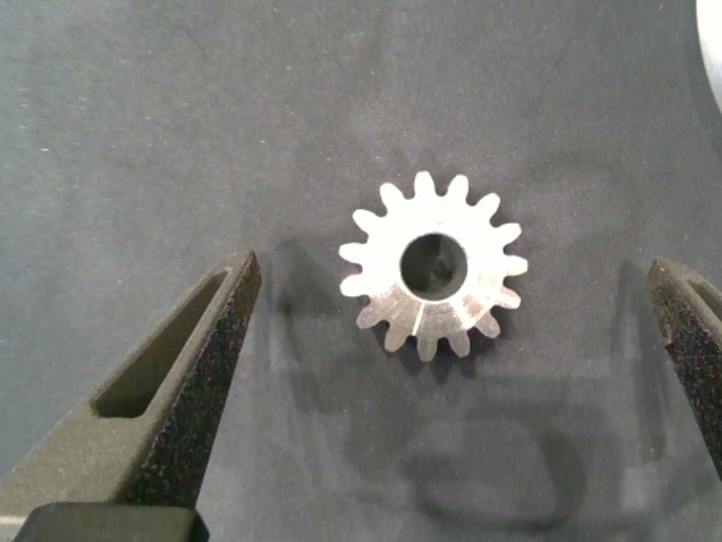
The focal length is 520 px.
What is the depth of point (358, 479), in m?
0.138
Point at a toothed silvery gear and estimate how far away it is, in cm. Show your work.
Pixel: (433, 260)
Opposite edges: (364, 269), (527, 262)
Size in pixels = sqrt((527 - 364)^2 + (269 - 262)^2) = 163 px
Real size ≈ 4.0 cm
Depth = focal length * real size / size in pixels = 520 * 4.0 / 163 = 12.8 cm
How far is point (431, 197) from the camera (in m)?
0.126
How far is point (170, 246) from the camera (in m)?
0.129
